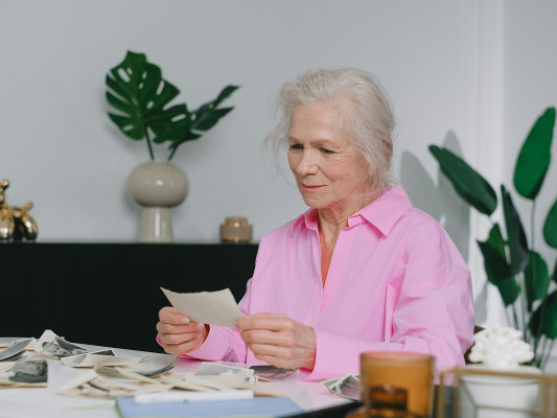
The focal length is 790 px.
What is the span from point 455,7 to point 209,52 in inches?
66.9

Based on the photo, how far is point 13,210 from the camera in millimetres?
2947

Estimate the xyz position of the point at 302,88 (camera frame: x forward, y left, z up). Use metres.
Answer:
(1.85, -0.06, 0.28)

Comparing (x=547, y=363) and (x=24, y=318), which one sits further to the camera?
(x=547, y=363)

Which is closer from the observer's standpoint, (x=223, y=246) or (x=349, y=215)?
(x=349, y=215)

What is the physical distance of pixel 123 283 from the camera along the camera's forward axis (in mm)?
2993

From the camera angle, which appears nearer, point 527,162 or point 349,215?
point 349,215

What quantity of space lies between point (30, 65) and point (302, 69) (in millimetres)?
1413

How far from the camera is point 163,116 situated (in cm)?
328

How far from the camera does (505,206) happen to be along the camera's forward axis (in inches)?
157

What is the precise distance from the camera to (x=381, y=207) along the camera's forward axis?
6.08 feet

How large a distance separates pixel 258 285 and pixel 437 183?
2907 mm

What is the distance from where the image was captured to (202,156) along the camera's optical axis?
371cm

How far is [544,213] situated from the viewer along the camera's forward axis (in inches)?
174

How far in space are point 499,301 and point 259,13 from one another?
2.28 m

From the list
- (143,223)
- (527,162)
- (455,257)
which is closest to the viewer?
(455,257)

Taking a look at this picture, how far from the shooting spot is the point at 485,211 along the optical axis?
417 cm

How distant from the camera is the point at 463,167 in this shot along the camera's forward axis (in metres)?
4.13

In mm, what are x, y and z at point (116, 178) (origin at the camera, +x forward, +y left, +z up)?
(3425, 703, 134)

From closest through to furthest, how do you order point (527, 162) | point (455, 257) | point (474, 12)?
1. point (455, 257)
2. point (527, 162)
3. point (474, 12)

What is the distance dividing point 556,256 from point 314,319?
2997 mm

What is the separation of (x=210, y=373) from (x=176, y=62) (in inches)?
96.7

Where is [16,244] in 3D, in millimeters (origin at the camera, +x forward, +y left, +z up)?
(2762, 918, -122)
